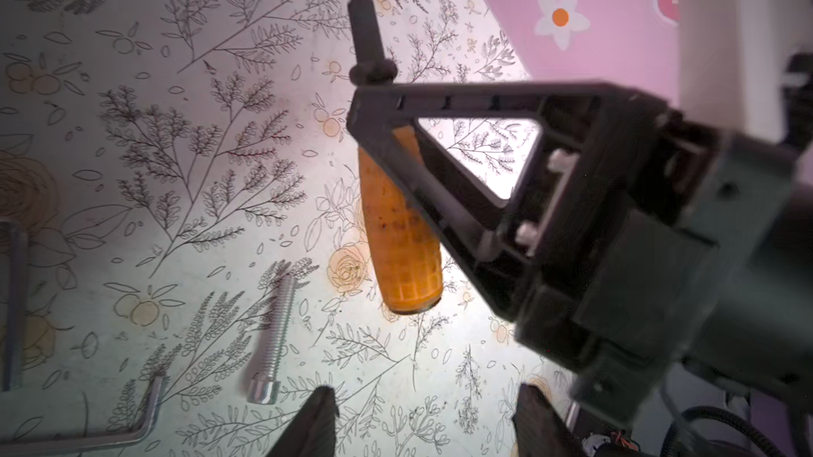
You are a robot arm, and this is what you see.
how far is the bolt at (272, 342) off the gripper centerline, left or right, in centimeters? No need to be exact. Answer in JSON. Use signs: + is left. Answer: {"left_cm": 8}
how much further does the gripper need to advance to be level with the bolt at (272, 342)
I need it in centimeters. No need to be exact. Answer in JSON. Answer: {"estimate_cm": 9}
